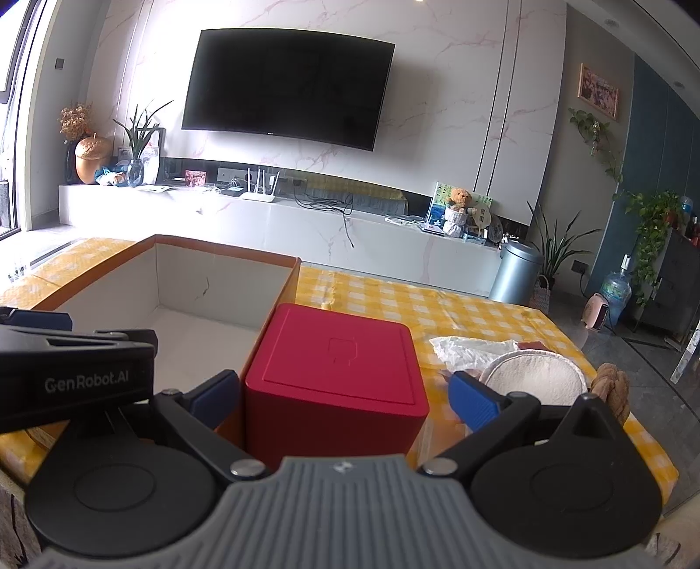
How much farther into the scene does the point at (612, 224) lie than the point at (322, 117)?
0.27 m

The point at (554, 166) or the point at (164, 405), which one's closer?
the point at (164, 405)

In this picture, how far from the camera is the point at (170, 43)?
1.46 m

